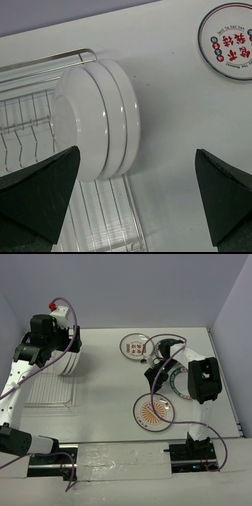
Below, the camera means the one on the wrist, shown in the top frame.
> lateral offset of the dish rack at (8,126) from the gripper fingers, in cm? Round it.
Left 30cm
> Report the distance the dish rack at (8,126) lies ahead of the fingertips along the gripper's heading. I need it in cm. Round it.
~20cm
